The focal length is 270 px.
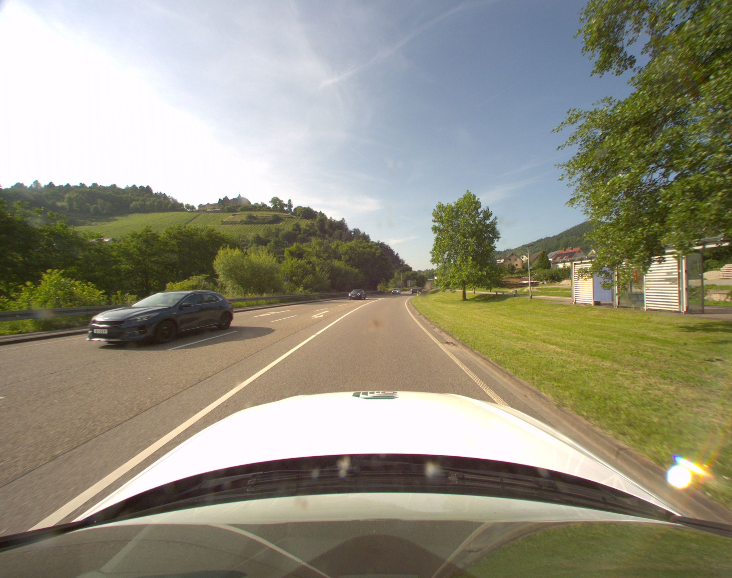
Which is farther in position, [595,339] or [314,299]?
[314,299]

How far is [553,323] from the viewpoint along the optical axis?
11443 millimetres

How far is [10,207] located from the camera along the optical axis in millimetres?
27727

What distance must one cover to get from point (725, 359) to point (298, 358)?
8.74 m

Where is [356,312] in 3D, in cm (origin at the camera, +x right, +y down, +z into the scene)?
(-97, 160, 1774)

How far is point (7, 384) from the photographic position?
4.37 meters

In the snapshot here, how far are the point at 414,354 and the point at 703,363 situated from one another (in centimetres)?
546

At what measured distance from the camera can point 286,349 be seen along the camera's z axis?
6.88 metres

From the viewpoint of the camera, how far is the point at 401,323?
11.7 meters

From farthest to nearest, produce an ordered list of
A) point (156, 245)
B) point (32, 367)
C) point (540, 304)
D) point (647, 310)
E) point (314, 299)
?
point (156, 245)
point (314, 299)
point (540, 304)
point (647, 310)
point (32, 367)

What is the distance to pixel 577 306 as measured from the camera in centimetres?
1558

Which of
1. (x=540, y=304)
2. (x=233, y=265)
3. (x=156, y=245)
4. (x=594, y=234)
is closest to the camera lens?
(x=594, y=234)

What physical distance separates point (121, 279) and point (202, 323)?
42.9 m

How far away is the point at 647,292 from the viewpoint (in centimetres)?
1225

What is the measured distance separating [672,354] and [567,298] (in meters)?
17.4

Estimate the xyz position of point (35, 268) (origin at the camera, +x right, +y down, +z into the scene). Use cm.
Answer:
(-2920, -163, 2385)

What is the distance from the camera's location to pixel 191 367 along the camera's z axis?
5.33 metres

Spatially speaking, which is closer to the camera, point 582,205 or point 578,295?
point 582,205

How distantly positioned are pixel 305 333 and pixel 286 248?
4009 centimetres

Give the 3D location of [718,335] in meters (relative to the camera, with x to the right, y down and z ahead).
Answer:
(9.51, 1.30, 7.49)

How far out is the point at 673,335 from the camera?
7.98 meters

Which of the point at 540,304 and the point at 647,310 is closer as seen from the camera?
the point at 647,310

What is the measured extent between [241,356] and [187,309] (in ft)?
12.6
